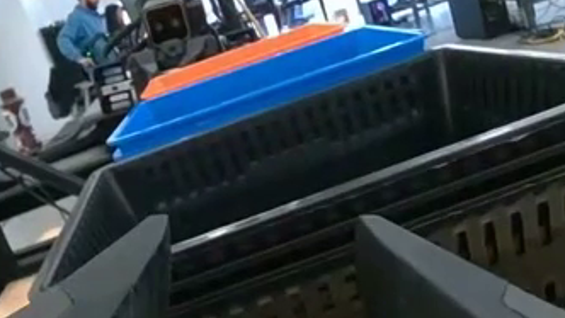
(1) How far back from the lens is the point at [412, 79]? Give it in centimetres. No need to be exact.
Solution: 24 cm, roughly.
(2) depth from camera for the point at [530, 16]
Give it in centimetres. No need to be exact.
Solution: It's roughly 470 cm from the lens.
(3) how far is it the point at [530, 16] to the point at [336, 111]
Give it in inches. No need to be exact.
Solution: Roughly 197 in.
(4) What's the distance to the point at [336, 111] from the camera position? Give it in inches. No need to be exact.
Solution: Depth: 9 in.
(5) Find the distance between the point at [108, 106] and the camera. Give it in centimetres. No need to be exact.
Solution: Around 60 cm.
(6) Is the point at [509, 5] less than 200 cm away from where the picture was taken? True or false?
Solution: False.
